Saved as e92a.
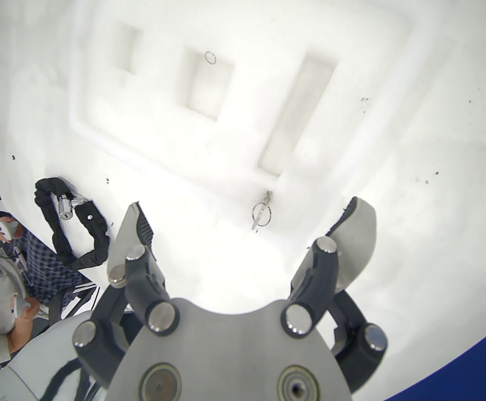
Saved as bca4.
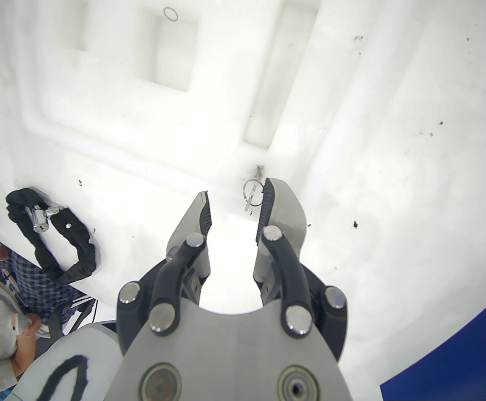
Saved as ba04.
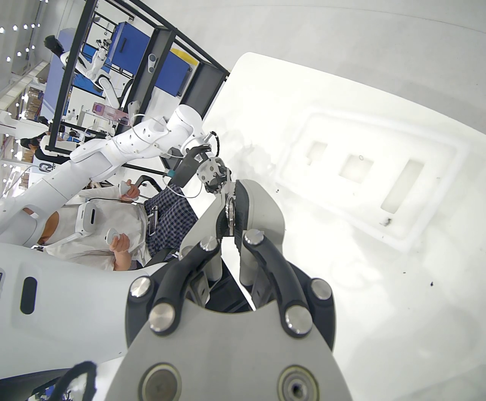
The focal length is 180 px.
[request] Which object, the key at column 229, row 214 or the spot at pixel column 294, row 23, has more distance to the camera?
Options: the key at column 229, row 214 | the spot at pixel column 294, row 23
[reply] the spot at pixel column 294, row 23
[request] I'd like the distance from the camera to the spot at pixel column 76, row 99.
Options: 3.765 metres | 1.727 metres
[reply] 3.765 metres
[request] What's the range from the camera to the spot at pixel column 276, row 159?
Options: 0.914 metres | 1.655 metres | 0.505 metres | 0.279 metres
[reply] 0.505 metres
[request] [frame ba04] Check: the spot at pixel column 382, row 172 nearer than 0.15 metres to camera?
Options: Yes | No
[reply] No
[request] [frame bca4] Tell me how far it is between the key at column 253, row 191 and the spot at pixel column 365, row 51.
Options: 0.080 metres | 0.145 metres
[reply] 0.145 metres
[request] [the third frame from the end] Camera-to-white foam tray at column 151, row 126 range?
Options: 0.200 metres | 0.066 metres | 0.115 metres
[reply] 0.200 metres
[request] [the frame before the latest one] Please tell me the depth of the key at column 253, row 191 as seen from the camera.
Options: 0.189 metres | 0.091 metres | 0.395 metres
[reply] 0.189 metres
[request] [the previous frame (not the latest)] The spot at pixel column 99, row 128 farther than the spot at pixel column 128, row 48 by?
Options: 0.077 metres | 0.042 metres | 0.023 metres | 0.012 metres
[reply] 0.042 metres
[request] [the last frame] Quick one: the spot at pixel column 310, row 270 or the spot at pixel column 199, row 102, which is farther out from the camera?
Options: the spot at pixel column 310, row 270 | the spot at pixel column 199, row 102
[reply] the spot at pixel column 199, row 102
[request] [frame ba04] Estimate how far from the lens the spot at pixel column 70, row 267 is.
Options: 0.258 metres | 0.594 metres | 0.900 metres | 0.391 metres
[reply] 0.391 metres
